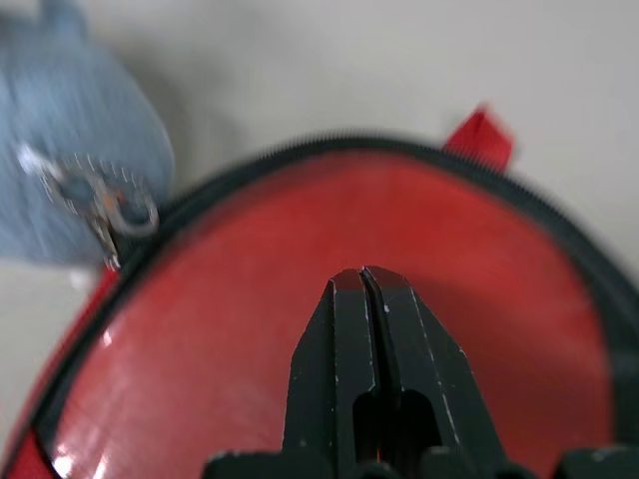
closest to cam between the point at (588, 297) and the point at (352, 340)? The point at (352, 340).
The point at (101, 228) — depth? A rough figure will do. 12 centimeters.
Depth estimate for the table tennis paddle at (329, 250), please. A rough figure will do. 11 centimeters.
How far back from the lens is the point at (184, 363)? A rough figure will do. 11 centimeters.
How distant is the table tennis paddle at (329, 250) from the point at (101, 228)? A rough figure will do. 7 centimeters.
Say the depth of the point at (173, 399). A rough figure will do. 11 centimeters.
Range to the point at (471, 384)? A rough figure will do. 6 centimeters.
